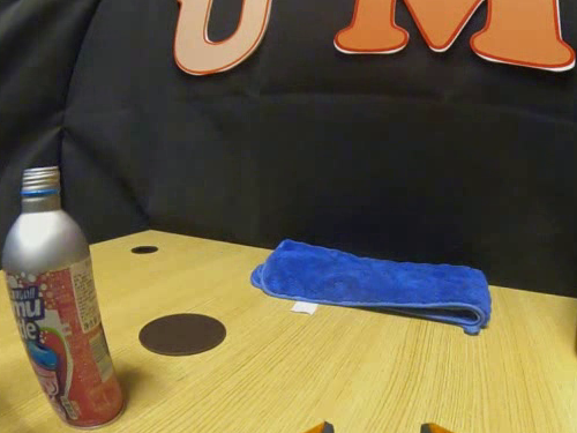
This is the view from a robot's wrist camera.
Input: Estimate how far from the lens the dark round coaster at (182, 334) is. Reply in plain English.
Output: Close to 38.8 centimetres.
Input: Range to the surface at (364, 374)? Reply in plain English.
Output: Approximately 30.1 centimetres.
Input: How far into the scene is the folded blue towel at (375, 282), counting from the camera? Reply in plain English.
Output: Approximately 50.0 centimetres.
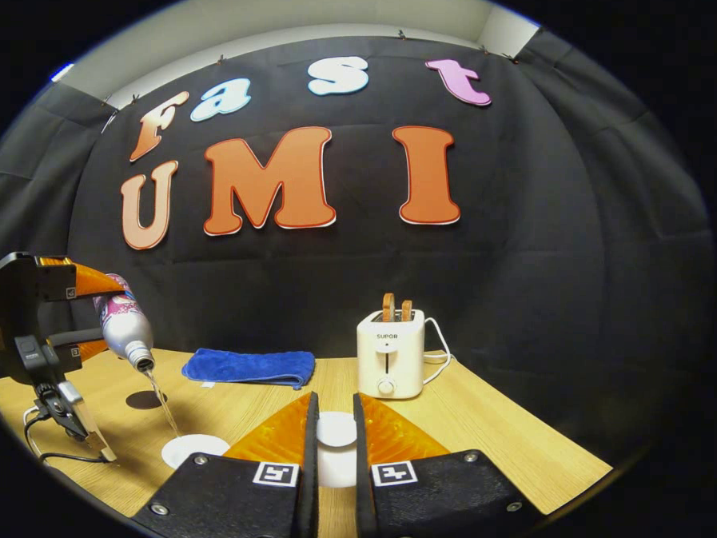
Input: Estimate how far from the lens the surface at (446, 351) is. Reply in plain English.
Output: Close to 58.9 centimetres.
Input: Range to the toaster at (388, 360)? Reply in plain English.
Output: Approximately 40.9 centimetres.
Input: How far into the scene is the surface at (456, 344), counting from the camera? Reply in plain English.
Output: Approximately 63.5 centimetres.
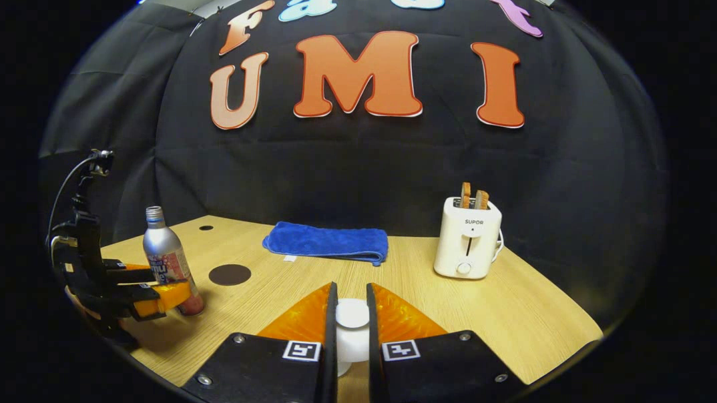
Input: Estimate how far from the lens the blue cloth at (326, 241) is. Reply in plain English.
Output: Close to 57.2 centimetres.
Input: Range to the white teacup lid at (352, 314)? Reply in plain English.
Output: Approximately 11.0 centimetres.
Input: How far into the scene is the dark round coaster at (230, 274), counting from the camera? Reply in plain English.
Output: Approximately 38.5 centimetres.
